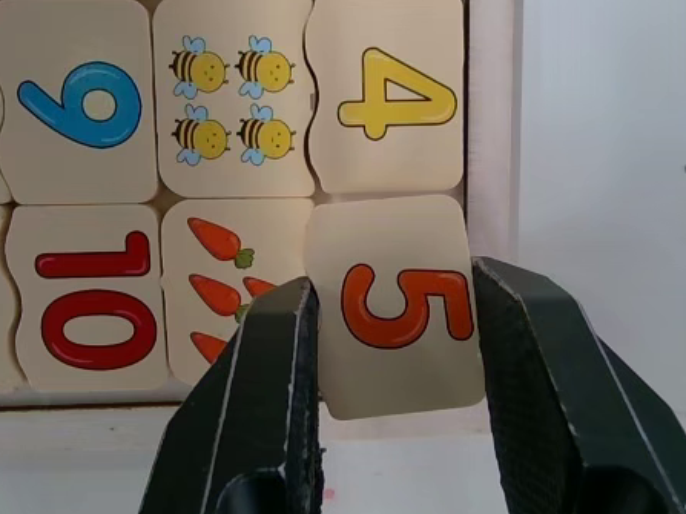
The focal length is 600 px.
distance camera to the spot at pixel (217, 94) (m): 0.11
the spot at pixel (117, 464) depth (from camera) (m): 0.12
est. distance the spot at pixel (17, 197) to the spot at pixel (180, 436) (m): 0.07
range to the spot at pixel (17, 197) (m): 0.11
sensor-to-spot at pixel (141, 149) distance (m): 0.11
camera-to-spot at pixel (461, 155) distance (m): 0.11
